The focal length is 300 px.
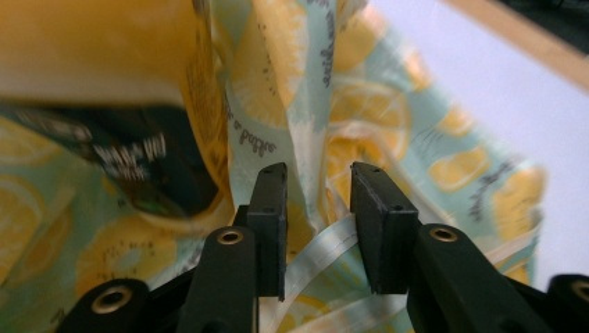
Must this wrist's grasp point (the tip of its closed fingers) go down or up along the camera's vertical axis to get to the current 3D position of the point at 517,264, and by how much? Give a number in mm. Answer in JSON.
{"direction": "down", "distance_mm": 39}

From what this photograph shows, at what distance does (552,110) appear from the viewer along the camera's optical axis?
20.0cm

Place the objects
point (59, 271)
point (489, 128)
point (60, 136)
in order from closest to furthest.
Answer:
point (60, 136), point (59, 271), point (489, 128)

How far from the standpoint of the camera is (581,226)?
0.165m

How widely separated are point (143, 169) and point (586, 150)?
24.8cm

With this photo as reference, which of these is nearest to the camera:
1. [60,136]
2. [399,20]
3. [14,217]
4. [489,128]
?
[60,136]

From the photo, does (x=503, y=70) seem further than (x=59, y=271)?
Yes

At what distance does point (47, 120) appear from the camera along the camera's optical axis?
6.3cm

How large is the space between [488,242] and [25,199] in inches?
7.62

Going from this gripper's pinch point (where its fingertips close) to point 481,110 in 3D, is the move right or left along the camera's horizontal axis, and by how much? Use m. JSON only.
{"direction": "right", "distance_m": 0.116}

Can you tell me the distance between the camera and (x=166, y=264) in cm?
13.7

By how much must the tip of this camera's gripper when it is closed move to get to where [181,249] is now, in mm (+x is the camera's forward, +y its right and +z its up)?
(27, -61, -30)

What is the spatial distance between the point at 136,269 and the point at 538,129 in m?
0.246

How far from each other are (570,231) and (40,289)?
0.253m

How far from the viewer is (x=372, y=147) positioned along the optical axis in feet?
0.557

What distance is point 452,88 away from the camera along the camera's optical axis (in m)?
0.206

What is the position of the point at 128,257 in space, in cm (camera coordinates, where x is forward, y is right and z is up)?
(14.1, -7.7, -4.2)

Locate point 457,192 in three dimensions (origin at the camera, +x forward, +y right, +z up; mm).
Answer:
(162, 89, -13)

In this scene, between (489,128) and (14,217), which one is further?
(489,128)

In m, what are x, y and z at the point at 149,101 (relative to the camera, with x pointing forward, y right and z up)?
(0.072, -0.034, 0.016)

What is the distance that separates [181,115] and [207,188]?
1.64 inches

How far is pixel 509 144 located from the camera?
7.34 inches

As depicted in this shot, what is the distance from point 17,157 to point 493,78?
264mm

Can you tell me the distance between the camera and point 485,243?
0.149 metres

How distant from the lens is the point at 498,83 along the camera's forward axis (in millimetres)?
209

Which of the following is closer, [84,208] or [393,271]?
[393,271]

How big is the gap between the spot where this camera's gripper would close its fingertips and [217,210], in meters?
0.042
